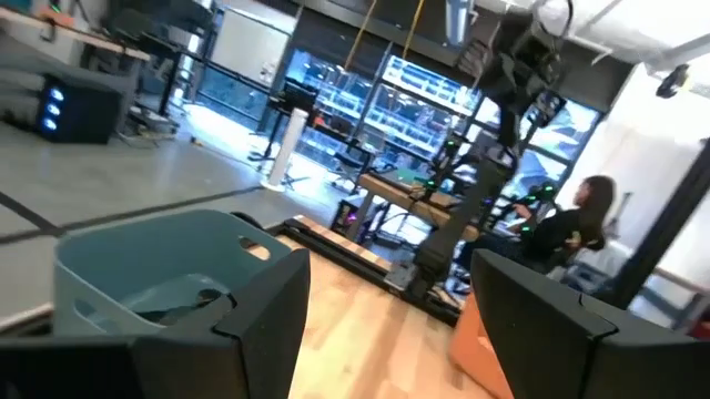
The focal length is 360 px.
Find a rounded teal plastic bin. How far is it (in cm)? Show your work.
Pixel: (134, 267)
Edge pixels: (54, 297), (287, 247)
Size in pixels = sqrt((287 - 54)^2 + (297 - 247)^2) = 238 px
Actual size ≈ 28.5 cm
Depth = focal length * actual size / size in pixels = 360 * 28.5 / 238 = 43.1 cm
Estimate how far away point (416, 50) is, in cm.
461.2
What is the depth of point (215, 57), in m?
5.13
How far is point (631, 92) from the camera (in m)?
4.07
